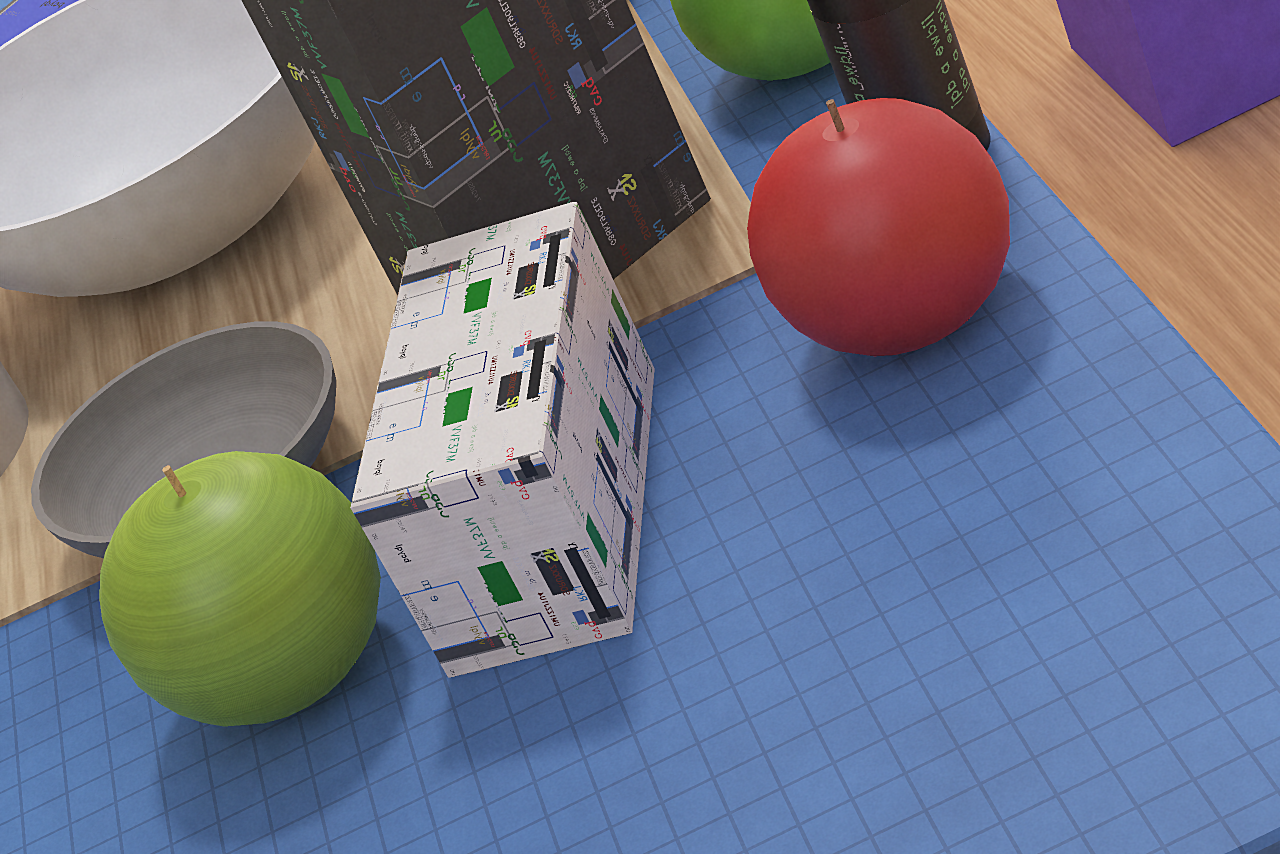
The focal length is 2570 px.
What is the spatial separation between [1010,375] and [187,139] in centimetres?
44.9

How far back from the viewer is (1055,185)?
2.40 m

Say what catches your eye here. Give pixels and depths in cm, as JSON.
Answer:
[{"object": "box", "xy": [510, 444], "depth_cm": 71.4}]

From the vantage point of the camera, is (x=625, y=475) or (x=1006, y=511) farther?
(x=625, y=475)

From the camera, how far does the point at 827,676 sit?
701mm

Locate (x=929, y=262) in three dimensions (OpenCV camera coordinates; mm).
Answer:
(85, -48, 756)

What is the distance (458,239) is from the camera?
81.3 cm

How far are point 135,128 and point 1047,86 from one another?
1.59m

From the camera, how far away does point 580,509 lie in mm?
727

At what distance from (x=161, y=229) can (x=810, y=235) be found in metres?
0.30

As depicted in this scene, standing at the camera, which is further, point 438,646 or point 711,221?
point 711,221

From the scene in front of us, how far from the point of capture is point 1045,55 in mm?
2587

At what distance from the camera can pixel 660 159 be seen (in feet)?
2.92

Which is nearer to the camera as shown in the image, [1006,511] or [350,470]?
[1006,511]

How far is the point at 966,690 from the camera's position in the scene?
67.7cm

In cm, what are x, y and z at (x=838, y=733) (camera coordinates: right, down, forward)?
(5.3, 8.1, 68.2)

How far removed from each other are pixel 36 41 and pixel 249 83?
0.09 metres

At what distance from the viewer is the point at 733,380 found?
2.704ft
